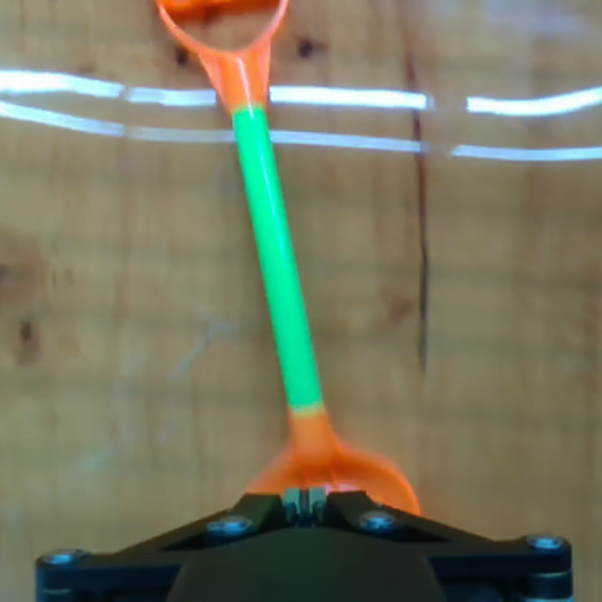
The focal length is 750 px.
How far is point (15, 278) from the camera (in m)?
0.438
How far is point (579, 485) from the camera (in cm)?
45.1
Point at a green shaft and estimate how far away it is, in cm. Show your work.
Location: (251, 119)
Opposite edges: (247, 108), (307, 412)
Apparent size = √((307 − 247)² + (412 − 108)²) = 310 px
True size ≈ 17.1 cm
Depth = focal length × true size ÷ apparent size = 750 × 17.1 ÷ 310 = 41.4 cm
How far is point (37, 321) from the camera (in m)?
0.439
